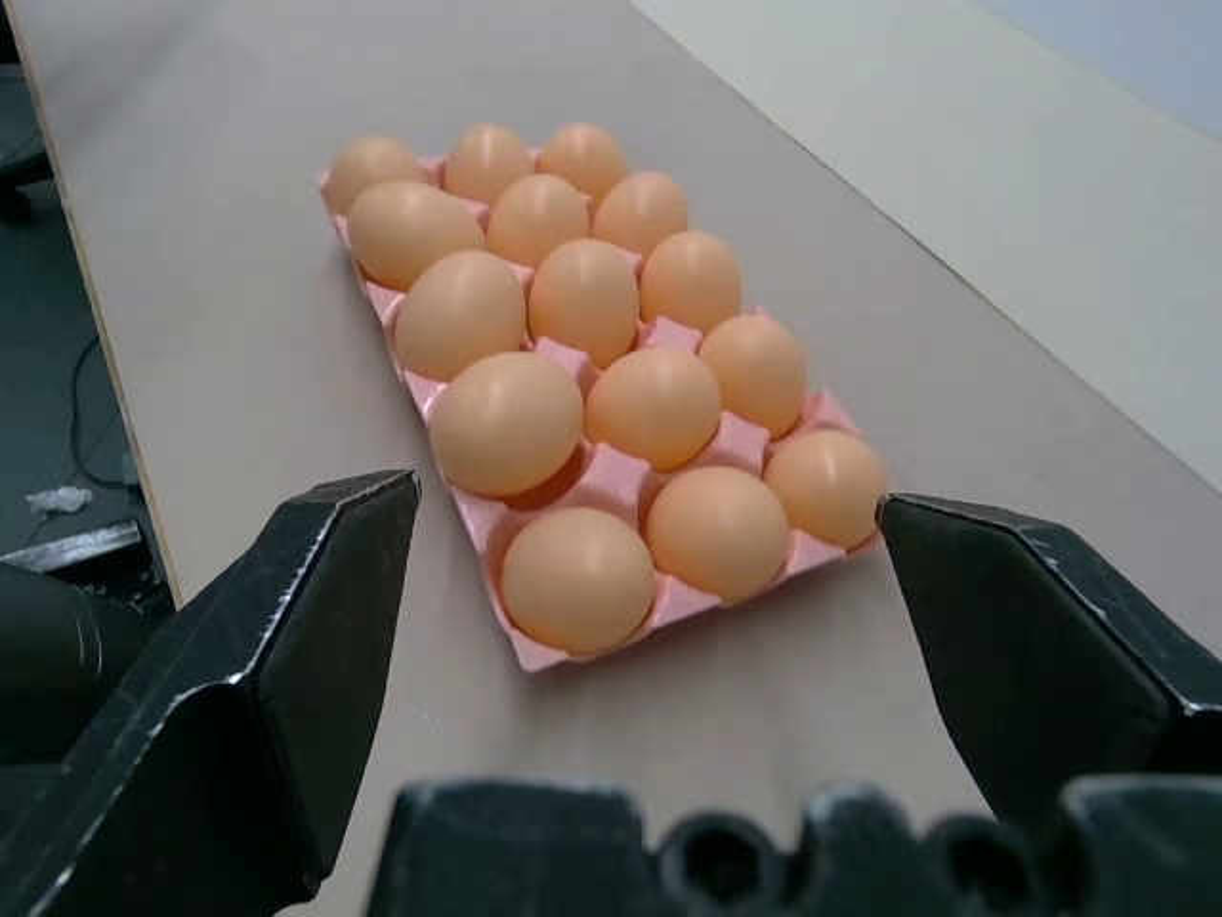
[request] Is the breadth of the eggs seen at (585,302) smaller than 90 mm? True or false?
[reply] true
